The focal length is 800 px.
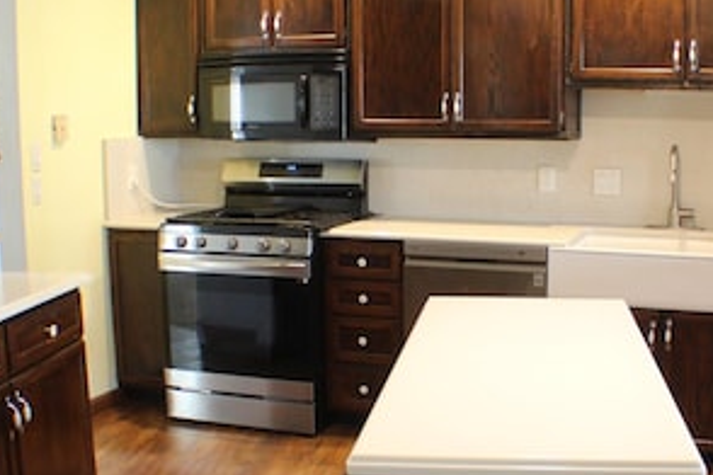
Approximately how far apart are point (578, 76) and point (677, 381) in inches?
53.2

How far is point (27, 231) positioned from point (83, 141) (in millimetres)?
524

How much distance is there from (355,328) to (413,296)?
12.3 inches

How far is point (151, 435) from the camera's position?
148 inches

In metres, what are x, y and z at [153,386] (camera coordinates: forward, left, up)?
(4.07, 0.96, -0.72)

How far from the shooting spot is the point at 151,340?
159 inches

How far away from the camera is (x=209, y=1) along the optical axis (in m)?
3.97

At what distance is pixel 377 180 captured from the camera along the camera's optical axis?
410 cm

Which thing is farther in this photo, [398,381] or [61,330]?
[61,330]

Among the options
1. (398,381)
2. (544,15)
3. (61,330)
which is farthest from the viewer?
(544,15)

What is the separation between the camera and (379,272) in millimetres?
3530

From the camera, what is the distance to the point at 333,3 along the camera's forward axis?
3721mm

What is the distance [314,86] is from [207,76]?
578 millimetres

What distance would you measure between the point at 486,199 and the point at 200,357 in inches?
60.3

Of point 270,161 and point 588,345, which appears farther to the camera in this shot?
point 270,161

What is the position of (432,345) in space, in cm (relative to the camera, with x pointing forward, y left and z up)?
(181, -18, -24)

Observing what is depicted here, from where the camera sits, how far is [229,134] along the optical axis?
3979mm

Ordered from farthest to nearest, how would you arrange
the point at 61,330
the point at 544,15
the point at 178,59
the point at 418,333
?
the point at 178,59, the point at 544,15, the point at 61,330, the point at 418,333

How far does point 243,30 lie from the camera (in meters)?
3.90

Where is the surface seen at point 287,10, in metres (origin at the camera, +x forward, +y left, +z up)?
(3.81, 0.30, 1.05)

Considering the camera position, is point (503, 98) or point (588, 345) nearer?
point (588, 345)

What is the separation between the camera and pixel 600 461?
3.92 ft

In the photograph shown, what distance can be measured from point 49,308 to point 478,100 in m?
1.93
